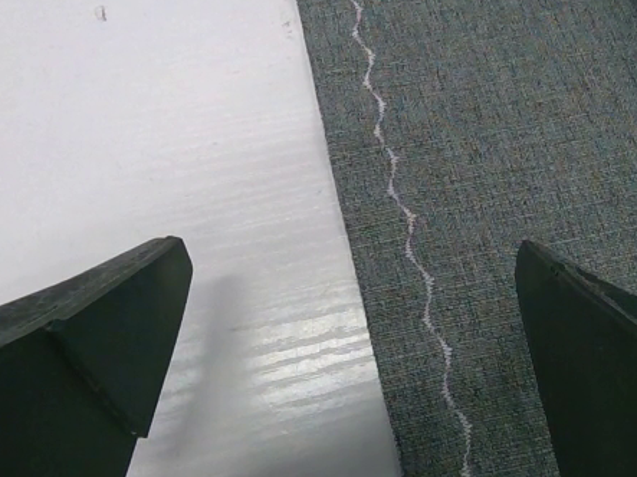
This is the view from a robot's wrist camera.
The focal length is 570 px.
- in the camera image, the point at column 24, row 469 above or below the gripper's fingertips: below
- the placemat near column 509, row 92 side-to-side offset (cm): right: 5
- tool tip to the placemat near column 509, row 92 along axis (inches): 3
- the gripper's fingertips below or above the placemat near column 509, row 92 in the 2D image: below
